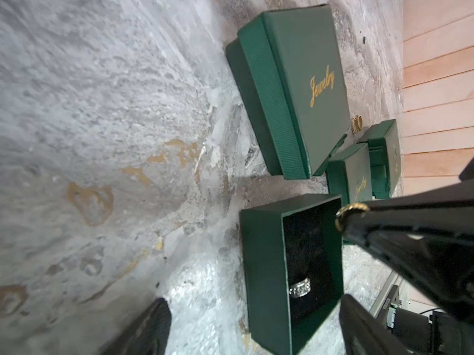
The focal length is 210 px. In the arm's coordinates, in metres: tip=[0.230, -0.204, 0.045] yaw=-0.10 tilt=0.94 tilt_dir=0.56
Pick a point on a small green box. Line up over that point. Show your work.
Small green box: pixel (381, 137)
Going straight down, the gripper lands at: (213, 286)
Offset right in the image: about 0.233 m
Offset up in the image: about 0.117 m
Image right, in the arm's axes = (cos(yaw), sin(yaw)) = (cos(-0.10), sin(-0.10)) = (0.995, -0.100)
Image up, in the arm's axes = (-sin(yaw), cos(yaw)) = (0.100, 0.995)
Move = offset right * image right + offset up * image up = 0.233 * (0.995, -0.100) + 0.117 * (0.100, 0.995) = (0.244, 0.093) m
Target = tip + move = (0.230, -0.204) + (0.244, 0.093) = (0.474, -0.111) m
Length of the move = sqrt(0.244^2 + 0.093^2) = 0.261 m
Already lined up (within 0.02 m)? 0.261 >= 0.02, so no
